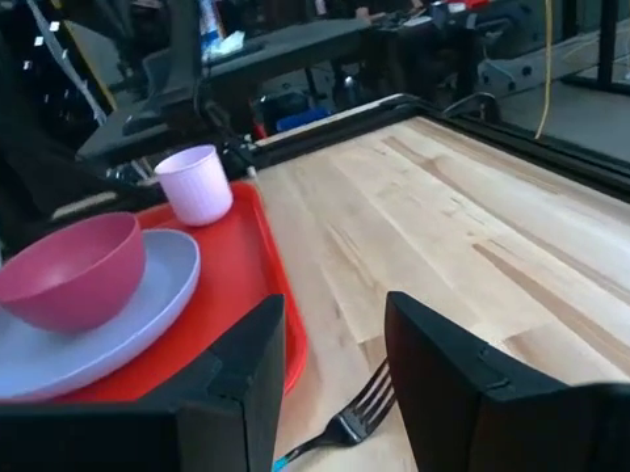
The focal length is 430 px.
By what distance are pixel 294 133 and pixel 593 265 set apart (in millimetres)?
633

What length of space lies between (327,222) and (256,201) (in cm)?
12.0

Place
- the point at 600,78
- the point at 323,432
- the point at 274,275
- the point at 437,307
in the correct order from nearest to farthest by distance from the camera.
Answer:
1. the point at 323,432
2. the point at 437,307
3. the point at 274,275
4. the point at 600,78

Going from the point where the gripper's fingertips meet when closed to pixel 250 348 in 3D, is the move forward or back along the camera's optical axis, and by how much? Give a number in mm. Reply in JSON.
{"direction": "back", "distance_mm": 36}

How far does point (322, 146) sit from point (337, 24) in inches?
24.38

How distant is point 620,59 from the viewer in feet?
10.762

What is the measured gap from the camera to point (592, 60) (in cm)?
333.6

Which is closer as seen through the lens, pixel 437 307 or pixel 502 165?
pixel 437 307

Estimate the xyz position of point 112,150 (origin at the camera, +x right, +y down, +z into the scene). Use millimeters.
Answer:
(-469, -199, 959)

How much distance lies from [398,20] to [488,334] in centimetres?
281.5

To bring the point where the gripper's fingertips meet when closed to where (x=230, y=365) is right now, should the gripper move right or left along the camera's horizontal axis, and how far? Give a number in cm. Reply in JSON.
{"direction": "left", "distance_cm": 1.8}

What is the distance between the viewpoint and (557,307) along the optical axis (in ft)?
1.022

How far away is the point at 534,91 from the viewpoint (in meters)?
3.401

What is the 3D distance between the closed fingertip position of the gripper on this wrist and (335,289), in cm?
28.6

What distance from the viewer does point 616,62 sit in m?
3.257

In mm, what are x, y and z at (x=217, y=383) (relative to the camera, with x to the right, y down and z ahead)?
(-14, 22, 61)

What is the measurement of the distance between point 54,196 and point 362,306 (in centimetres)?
67.0

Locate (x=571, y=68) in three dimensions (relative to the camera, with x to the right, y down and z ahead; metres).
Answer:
(1.971, -1.289, 3.359)

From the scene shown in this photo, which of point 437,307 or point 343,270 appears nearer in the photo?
point 437,307

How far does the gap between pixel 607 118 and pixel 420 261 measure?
3.147 m

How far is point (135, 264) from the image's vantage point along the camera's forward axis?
402mm

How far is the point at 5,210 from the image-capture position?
68.1cm

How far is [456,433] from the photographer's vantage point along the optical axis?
0.221ft

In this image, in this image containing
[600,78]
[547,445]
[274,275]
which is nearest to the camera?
[547,445]

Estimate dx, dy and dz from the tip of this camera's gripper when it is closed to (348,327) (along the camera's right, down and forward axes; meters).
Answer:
(0.022, 0.055, 0.237)

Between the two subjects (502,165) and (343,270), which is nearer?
(343,270)

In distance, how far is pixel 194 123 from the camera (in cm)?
68.5
